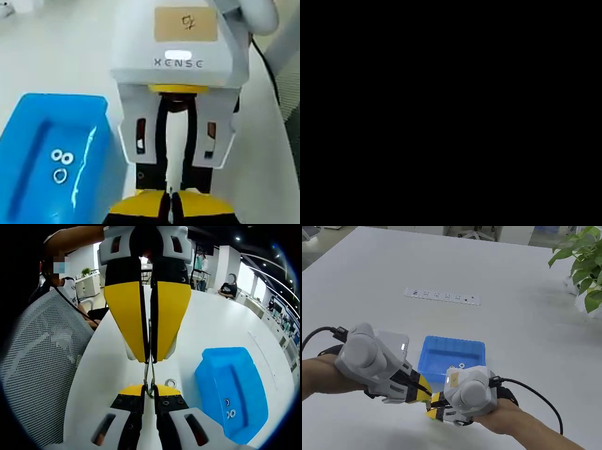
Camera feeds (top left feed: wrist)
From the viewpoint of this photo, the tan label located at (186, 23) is 87 mm away.
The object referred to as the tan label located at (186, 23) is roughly 25 mm long.
